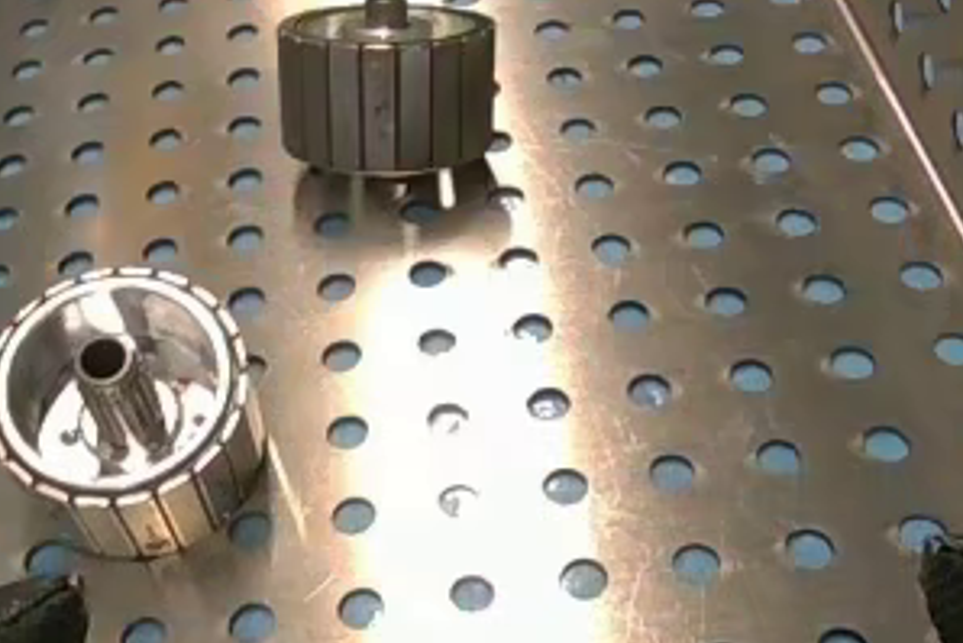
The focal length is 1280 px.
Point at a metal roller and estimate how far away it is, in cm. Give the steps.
Position in the image: (386, 79)
Edges: (282, 87), (492, 87)
Span in the image = 492 - 282 = 210 px
True span ≈ 3.6 cm
Depth = focal length × true span / span in the image = 1280 × 3.6 / 210 = 21.9 cm
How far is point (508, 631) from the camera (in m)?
0.173
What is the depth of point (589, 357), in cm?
20.0
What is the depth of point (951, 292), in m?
0.197
